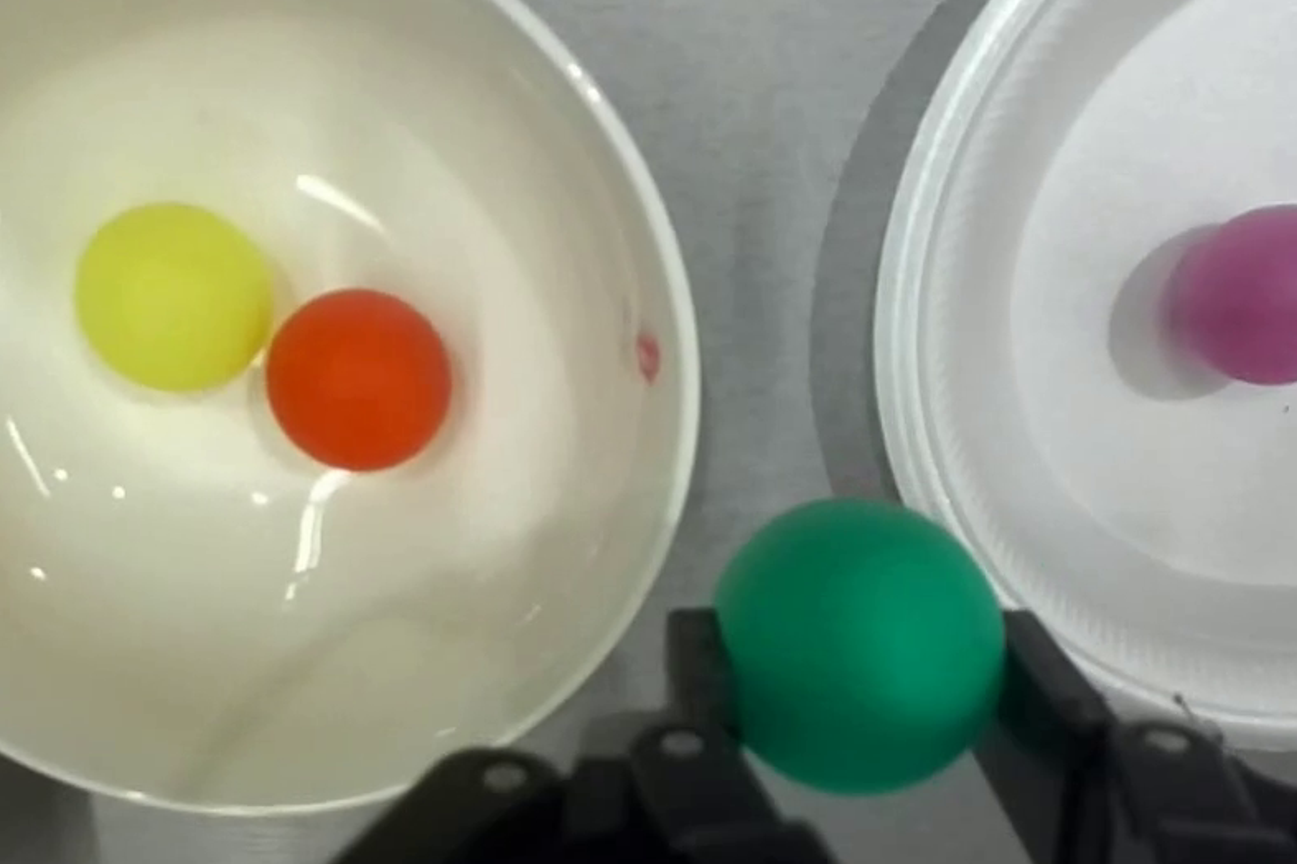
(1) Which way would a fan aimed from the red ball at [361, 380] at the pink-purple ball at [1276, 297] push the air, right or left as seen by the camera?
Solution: Right
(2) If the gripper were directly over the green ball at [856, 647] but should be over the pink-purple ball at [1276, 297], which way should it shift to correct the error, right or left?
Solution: Right
